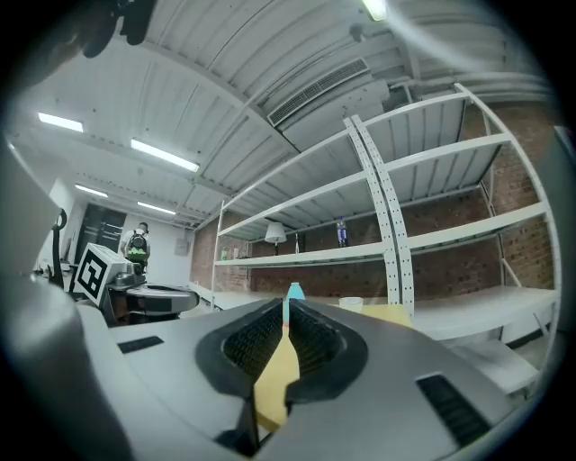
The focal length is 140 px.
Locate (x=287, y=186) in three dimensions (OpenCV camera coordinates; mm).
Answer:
(31, -497, 1485)

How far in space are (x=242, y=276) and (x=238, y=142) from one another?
90.74 inches

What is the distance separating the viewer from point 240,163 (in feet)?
7.868

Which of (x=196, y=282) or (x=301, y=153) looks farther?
(x=196, y=282)

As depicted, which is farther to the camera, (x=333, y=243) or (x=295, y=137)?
(x=295, y=137)

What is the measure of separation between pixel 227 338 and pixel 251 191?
1.612 metres

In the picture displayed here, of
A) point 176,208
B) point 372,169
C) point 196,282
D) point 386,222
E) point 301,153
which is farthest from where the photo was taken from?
point 196,282

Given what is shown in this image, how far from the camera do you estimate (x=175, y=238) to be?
4945 mm

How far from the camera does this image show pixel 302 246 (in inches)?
39.85

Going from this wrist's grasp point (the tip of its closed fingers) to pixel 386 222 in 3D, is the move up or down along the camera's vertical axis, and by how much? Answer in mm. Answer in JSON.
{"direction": "up", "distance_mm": 91}

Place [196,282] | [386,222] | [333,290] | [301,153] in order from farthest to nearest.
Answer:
[196,282]
[333,290]
[301,153]
[386,222]

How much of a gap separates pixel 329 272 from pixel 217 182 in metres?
3.029

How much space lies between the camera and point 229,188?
10.440ft

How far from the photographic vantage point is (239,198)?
1.685 metres

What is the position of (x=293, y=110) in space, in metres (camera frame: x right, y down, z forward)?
(0.100, -1.336, 1.214)

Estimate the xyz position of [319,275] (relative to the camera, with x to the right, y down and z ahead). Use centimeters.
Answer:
(37.6, 48.1, 139.3)

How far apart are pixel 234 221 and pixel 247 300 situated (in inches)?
81.68

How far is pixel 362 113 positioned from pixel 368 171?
118.7cm

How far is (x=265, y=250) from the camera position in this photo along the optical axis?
6.772 feet

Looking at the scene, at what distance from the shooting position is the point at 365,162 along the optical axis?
0.671 meters

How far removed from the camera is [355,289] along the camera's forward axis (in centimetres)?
112.3

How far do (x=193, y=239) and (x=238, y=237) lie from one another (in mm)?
4976

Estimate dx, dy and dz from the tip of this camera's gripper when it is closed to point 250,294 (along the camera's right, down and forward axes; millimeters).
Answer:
(-427, 760, 1511)

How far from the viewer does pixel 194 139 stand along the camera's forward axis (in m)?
1.720

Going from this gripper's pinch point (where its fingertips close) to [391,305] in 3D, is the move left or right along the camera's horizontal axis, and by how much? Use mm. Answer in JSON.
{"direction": "right", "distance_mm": 467}

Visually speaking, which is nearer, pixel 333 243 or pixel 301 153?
pixel 301 153

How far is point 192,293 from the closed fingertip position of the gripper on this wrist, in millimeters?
155
